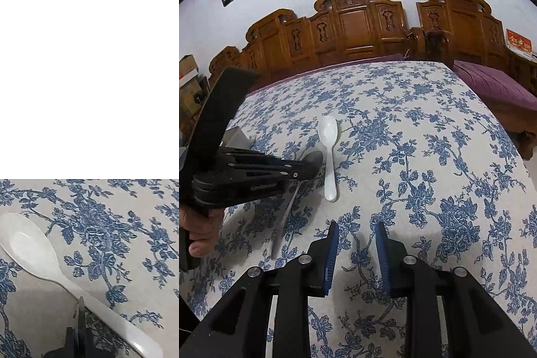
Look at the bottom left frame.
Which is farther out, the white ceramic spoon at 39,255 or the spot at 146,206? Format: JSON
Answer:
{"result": "spot at 146,206"}
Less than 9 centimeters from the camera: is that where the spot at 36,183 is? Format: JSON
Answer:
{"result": false}
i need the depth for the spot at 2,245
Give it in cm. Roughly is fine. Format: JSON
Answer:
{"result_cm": 15}
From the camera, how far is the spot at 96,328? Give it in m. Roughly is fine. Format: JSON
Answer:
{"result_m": 0.13}
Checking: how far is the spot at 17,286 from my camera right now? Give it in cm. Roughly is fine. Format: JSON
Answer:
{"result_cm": 14}
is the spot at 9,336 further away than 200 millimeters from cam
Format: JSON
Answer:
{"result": false}
